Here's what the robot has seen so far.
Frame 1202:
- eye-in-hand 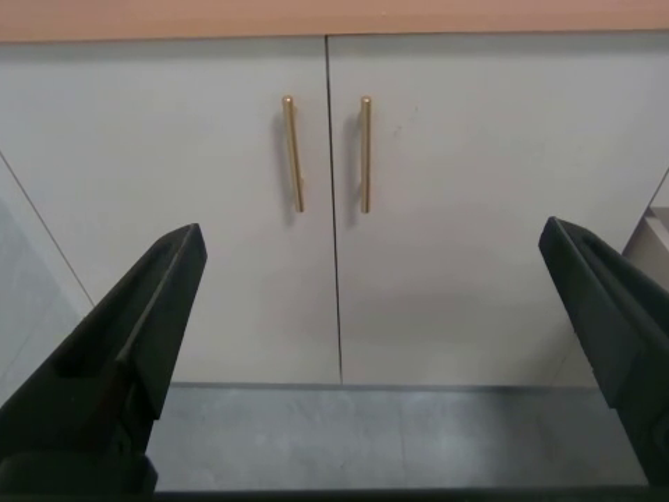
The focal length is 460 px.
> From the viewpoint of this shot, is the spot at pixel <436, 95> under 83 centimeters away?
yes
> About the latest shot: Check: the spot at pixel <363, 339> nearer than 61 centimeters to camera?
no
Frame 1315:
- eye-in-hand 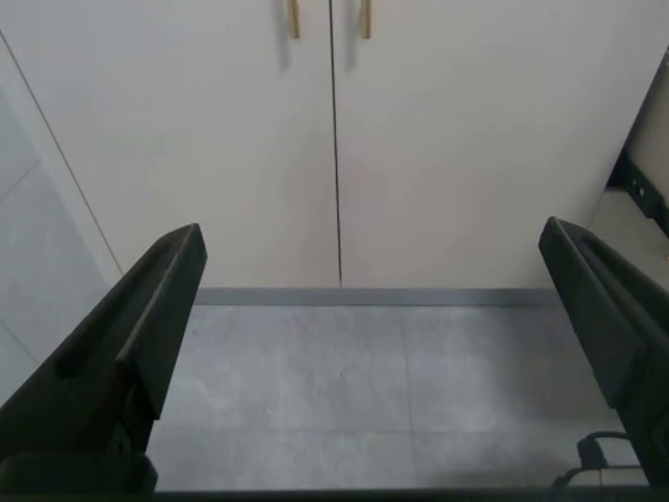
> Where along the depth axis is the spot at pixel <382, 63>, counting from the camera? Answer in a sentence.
The depth is 57.3 centimeters.
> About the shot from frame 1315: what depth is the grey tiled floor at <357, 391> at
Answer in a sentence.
The depth is 84.3 centimeters.
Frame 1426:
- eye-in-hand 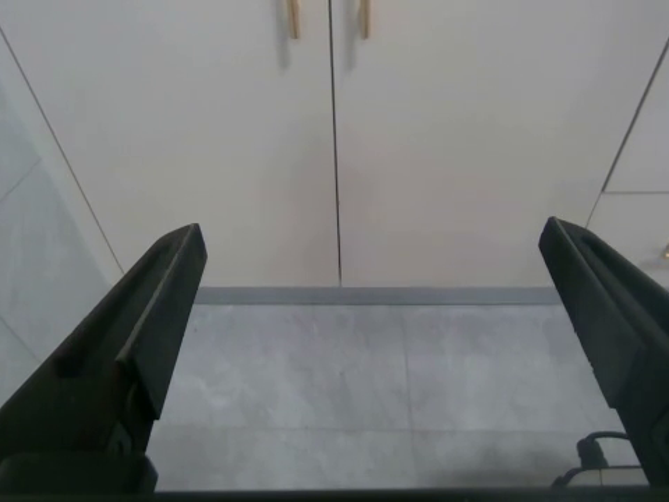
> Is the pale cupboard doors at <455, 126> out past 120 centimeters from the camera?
no
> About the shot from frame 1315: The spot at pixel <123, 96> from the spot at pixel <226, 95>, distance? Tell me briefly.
Roughly 13.9 centimeters in a straight line.
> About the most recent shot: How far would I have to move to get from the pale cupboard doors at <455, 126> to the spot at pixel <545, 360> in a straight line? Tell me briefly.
Somewhere around 51.6 centimeters.
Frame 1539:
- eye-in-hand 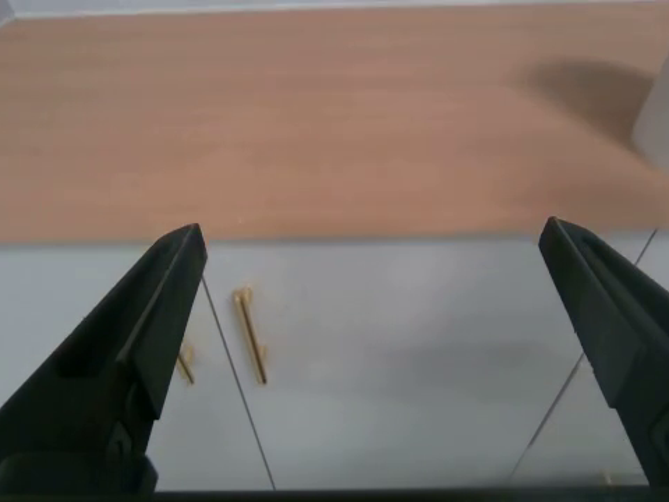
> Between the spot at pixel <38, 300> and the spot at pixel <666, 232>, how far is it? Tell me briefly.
Close to 54.9 centimeters.
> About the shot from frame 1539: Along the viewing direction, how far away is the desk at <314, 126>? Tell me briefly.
Approximately 47.6 centimeters.
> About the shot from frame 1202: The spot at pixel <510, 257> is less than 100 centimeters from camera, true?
yes
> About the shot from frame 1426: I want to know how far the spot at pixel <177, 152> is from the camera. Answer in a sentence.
It's about 67.2 centimeters away.
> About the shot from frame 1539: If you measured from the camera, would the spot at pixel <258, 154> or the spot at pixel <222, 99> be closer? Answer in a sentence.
The spot at pixel <258, 154> is closest.
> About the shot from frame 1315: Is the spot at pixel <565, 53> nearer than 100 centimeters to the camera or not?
yes
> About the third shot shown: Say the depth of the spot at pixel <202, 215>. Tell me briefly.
Around 75.9 centimeters.
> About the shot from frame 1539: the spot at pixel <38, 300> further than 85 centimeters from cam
no
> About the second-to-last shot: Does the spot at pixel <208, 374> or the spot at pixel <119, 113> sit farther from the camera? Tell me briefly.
Probably the spot at pixel <208, 374>.
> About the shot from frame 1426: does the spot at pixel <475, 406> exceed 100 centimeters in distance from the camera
no
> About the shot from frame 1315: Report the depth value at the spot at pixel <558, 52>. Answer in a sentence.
The spot at pixel <558, 52> sits about 55.7 centimeters away.
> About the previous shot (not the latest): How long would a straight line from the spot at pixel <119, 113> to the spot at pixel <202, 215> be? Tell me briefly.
Straight line: 20.1 centimeters.
